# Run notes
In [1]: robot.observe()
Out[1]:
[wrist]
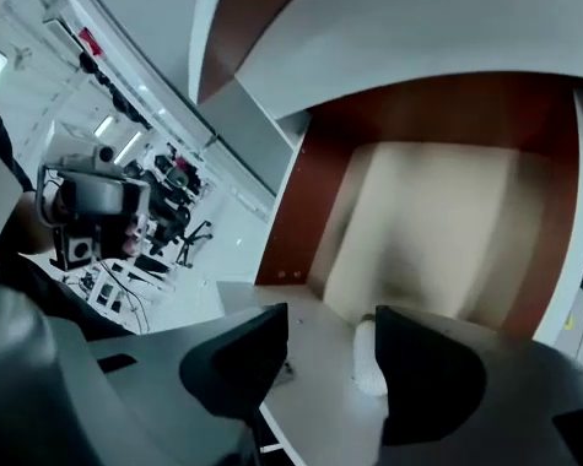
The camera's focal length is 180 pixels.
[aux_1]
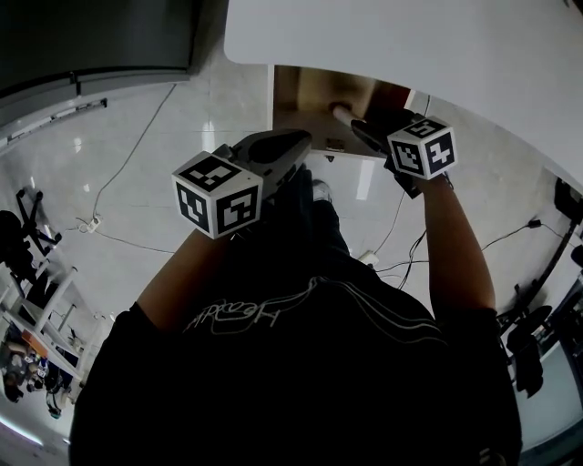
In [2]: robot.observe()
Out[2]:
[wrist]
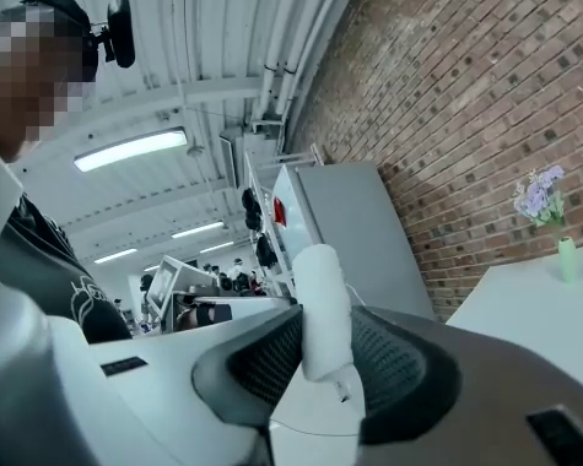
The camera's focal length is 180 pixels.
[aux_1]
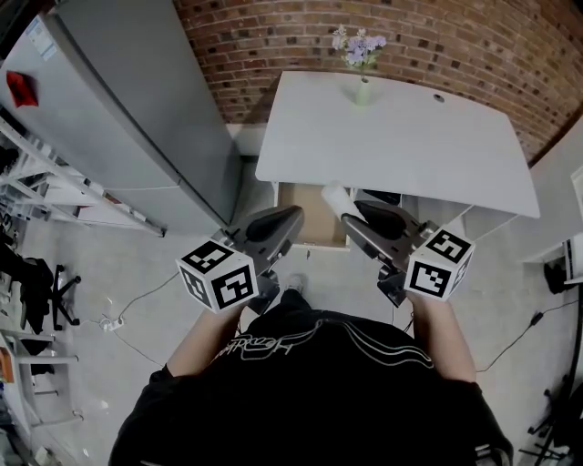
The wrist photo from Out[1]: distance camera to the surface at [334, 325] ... 249mm
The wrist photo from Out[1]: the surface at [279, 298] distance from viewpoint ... 281mm
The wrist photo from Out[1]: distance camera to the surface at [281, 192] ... 270mm
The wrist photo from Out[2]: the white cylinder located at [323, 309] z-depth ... 110mm
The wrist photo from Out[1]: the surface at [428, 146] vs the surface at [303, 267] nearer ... the surface at [428, 146]
